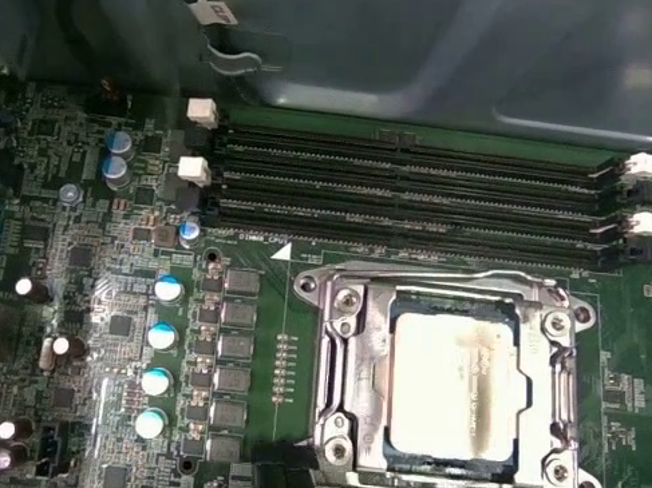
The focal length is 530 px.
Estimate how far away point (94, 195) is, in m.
0.182
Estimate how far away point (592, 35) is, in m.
0.142
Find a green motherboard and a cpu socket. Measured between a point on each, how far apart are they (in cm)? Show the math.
Green motherboard: at (99, 250), depth ≈ 17.8 cm
Cpu socket: at (445, 405), depth ≈ 16.5 cm
Offset across the image ≈ 12.2 cm
Depth offset = 17.8 - 16.5 = 1.3 cm
Total distance = √(offset across the image² + depth offset²) = √(12.2² + 1.3²) = 12.3 cm
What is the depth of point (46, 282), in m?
0.175
